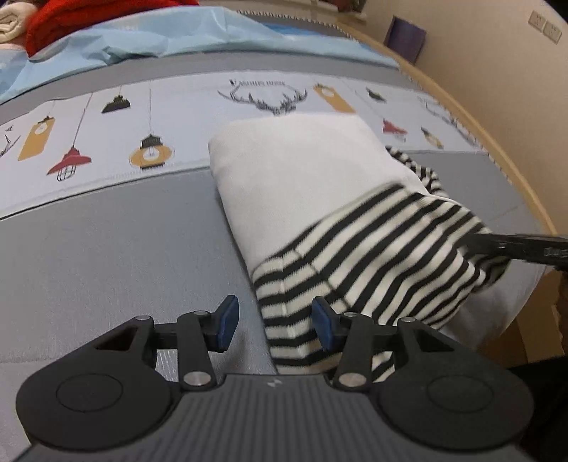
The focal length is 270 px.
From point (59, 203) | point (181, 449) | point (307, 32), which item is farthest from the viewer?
point (307, 32)

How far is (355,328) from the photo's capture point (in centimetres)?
9.1

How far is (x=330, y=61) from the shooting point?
26.67 inches

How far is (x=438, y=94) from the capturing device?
2.393 feet

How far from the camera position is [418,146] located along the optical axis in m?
0.487

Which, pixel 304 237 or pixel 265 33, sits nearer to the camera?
pixel 304 237

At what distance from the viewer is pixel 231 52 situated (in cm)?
57.9

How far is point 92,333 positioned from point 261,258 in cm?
17.2

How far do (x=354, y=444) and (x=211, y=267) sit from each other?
22.5 centimetres

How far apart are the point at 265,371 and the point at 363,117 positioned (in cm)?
50.6

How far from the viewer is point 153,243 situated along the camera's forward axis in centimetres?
24.9

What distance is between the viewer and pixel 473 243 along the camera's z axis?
19.2 cm

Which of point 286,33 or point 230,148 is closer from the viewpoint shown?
point 230,148

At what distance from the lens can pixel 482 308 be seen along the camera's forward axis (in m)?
0.288

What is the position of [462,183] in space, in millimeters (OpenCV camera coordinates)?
(399, -122, 457)

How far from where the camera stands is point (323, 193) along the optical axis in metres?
0.183

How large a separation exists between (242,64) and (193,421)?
2.223ft

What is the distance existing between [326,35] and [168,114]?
931 mm

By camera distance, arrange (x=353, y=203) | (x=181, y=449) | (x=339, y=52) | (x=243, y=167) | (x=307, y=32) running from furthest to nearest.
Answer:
(x=307, y=32) → (x=339, y=52) → (x=243, y=167) → (x=353, y=203) → (x=181, y=449)

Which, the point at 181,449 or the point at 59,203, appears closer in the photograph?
the point at 181,449

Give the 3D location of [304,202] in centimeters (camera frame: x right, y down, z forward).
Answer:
(1.9, -2.6, 18.4)

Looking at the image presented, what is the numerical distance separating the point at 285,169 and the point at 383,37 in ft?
4.736

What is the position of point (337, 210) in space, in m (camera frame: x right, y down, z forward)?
(0.041, -0.020, 0.177)
